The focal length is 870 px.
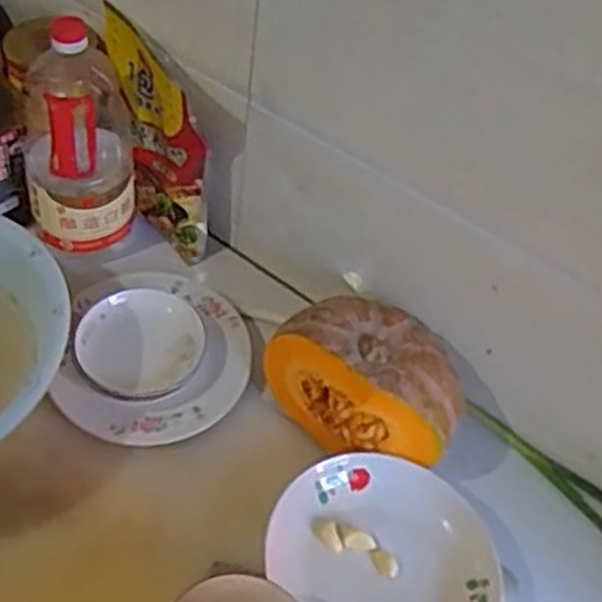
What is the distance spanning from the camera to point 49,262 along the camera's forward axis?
795 millimetres

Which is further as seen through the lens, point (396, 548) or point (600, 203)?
point (396, 548)

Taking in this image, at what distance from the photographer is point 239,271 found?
971 mm

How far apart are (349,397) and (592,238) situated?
0.246 metres

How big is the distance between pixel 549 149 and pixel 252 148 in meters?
0.309

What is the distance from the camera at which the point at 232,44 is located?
0.817 meters

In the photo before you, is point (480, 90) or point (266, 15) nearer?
point (480, 90)

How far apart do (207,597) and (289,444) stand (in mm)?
168

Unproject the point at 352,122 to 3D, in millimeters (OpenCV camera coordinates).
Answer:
(48, -166, 795)

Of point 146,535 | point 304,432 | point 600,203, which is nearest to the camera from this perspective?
point 600,203

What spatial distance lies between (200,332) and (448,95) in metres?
0.334

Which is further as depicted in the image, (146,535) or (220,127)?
(220,127)

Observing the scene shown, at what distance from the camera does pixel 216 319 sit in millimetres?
901

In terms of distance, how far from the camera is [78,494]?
30.68 inches

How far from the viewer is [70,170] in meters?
0.861

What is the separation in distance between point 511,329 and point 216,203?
0.341m

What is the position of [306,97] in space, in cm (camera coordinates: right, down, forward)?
(0.6, -19.2, 80.1)

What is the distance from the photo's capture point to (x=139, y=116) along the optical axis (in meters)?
0.909

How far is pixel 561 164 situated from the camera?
27.21 inches

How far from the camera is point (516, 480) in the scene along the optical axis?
867 mm

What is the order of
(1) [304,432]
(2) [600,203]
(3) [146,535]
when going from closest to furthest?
(2) [600,203] → (3) [146,535] → (1) [304,432]

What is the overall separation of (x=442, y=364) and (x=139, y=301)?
297mm

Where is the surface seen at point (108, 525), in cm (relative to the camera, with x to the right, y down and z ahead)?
(-16.6, 18.6, 77.0)
